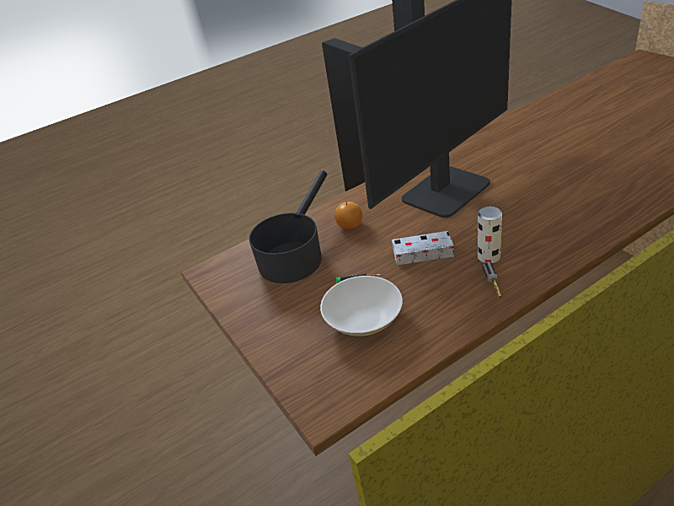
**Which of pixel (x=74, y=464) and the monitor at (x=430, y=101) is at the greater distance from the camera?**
Pixel (x=74, y=464)

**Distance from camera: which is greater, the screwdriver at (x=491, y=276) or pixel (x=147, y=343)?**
Pixel (x=147, y=343)

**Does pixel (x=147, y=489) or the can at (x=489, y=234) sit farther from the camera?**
Pixel (x=147, y=489)

